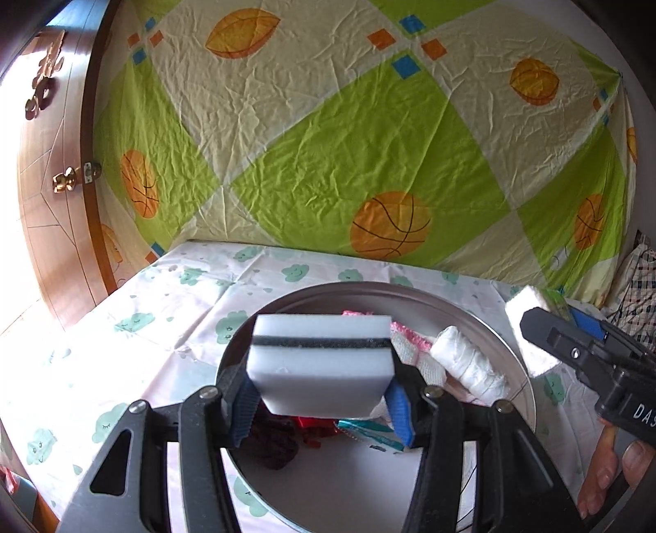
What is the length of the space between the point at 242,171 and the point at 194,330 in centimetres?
28.6

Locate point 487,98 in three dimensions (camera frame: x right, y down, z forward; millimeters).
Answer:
(286, -312, 271)

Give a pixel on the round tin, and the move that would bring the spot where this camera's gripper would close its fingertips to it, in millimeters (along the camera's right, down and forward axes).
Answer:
(518, 367), offset (185, 47, 40)

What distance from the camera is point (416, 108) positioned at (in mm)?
311

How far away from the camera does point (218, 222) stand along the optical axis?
1.546 feet

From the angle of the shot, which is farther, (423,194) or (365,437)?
(423,194)

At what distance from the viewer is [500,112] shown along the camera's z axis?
277 millimetres

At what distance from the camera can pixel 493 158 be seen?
1.066ft

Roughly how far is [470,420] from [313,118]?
0.422 meters

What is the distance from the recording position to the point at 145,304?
31.1 cm

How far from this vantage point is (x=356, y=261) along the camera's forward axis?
473 millimetres

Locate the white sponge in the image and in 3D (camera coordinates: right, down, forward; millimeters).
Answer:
(322, 364), at (1, 29, 83)

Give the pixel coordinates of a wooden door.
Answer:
(53, 172)

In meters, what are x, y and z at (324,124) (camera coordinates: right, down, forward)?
(0.005, -0.251, 0.348)

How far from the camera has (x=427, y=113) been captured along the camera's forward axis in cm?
31.2

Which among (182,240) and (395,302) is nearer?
(395,302)

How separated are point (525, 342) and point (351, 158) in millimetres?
363

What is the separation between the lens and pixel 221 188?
425 millimetres

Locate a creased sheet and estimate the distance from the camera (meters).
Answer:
(349,135), 0.353 meters

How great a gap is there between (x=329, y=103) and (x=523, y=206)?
413 millimetres

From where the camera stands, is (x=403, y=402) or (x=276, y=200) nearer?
(x=403, y=402)
